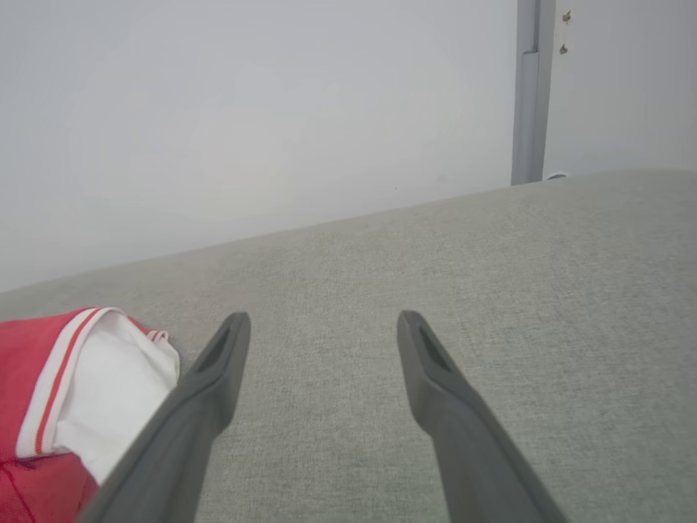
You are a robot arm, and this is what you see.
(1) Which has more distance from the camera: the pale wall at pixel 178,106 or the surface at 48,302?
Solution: The pale wall at pixel 178,106 lies farther out.
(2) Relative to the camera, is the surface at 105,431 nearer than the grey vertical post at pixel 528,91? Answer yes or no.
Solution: Yes
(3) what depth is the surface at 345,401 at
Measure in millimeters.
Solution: 205 mm.
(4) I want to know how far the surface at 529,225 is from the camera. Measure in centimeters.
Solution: Maybe 32.6 cm.
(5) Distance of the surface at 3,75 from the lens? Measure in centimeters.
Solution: Somewhere near 43.2 cm.
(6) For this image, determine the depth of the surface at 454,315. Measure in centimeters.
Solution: Somewhere near 24.5 cm.
